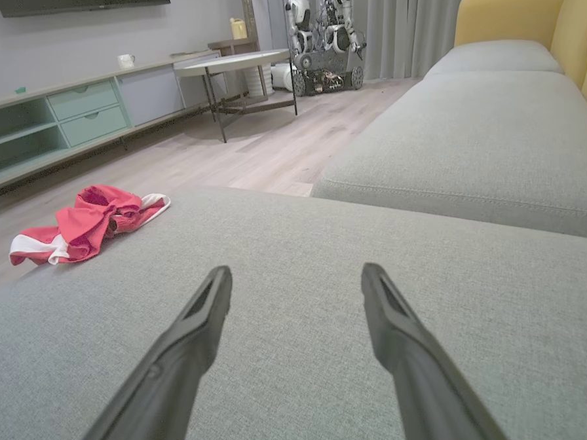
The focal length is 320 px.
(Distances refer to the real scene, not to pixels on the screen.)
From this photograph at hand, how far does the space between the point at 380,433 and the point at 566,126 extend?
777 mm

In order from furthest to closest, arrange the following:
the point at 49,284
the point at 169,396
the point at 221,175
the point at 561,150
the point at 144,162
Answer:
the point at 144,162 → the point at 221,175 → the point at 561,150 → the point at 49,284 → the point at 169,396

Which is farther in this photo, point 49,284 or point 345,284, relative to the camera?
point 49,284

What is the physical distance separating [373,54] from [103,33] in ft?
8.381

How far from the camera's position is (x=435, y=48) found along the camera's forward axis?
3.295 metres

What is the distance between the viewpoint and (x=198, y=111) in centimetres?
314.8

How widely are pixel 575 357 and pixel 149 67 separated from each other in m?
2.647

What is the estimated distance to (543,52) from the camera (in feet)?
5.483

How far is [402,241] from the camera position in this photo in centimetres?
36.6

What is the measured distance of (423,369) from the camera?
69 mm

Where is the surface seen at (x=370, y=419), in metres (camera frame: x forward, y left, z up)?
(0.199, -0.050, -0.131)

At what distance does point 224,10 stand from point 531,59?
9.471 feet

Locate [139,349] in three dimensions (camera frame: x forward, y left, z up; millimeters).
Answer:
(282, 141, -118)

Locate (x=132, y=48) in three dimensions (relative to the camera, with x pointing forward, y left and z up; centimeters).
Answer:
(255.4, 123.6, 131.3)

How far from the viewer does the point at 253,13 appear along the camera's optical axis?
3.381 metres

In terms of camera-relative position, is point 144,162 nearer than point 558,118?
No

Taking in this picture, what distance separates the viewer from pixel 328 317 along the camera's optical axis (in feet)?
0.909

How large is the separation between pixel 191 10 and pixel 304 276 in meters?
3.417

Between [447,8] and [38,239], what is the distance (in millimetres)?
3764

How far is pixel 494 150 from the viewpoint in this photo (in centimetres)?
60.1

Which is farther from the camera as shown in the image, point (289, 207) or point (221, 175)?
point (221, 175)

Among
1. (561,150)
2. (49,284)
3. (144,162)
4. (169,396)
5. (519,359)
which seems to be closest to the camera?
(169,396)

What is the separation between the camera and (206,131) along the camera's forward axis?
8.477 ft
